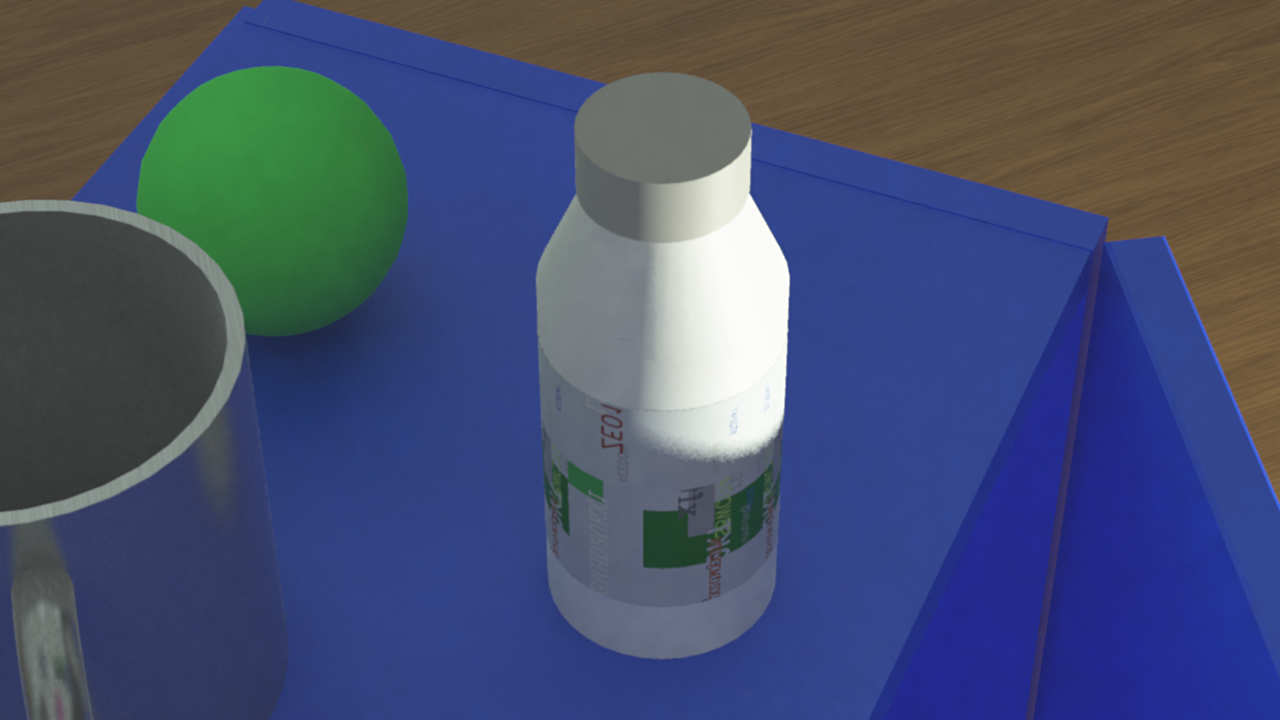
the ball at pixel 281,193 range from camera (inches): 21.9
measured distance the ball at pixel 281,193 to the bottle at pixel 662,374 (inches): 4.5
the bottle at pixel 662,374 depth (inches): 18.8
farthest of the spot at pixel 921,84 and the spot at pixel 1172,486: spot at pixel 921,84
